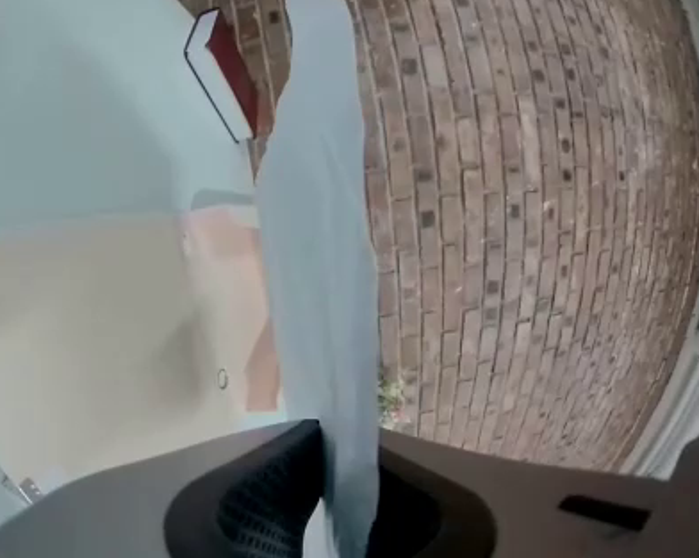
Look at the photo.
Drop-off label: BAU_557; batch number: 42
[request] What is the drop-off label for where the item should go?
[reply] The drop-off label is BAU_557.
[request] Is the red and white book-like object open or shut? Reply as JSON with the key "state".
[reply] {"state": "shut"}
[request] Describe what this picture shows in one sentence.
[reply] A gripper holds a long strip of pale, light-blue or white material in front of a brick-patterned surface, with pale surfaces and a red and white book-like object off to the left.
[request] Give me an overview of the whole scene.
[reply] A wide-angle wrist camera looks past a gripper with dark fingers that has a long, pale strip of soft-looking material between them. The right side is filled by a brown brick-patterned surface, while the left side has pale blue and cream areas. A red and white book-like object is near the top left, and a flat pinkish piece lies partly behind the strip.
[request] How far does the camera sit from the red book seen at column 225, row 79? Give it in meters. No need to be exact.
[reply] 0.39 meters
